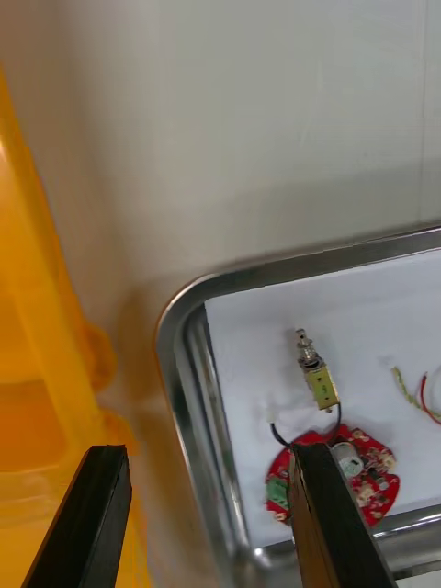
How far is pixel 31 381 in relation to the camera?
210 mm

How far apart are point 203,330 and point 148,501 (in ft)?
0.455

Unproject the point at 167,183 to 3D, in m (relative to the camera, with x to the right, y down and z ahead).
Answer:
(-0.022, -0.052, 0.184)

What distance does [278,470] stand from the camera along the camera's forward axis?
0.812 feet

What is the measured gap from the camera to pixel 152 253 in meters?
0.195

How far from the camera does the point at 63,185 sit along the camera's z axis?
7.08 inches

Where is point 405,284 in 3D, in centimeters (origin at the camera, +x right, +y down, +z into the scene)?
(11.6, 0.0, 21.4)

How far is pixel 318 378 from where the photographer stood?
0.693 ft

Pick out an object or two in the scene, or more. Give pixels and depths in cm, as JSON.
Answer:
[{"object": "circuit board", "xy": [368, 483], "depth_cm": 24.6}]

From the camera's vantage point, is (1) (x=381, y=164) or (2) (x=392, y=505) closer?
(1) (x=381, y=164)

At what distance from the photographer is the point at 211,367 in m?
0.217

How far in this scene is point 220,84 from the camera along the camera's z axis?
0.566 feet

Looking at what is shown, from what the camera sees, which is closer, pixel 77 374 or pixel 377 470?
pixel 77 374

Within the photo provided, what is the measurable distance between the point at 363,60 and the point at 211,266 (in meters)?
0.128

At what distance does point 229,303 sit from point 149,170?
83 mm

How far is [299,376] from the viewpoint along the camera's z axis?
22.7 centimetres

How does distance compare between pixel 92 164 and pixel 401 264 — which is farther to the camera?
pixel 401 264

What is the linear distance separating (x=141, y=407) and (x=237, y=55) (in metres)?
0.201
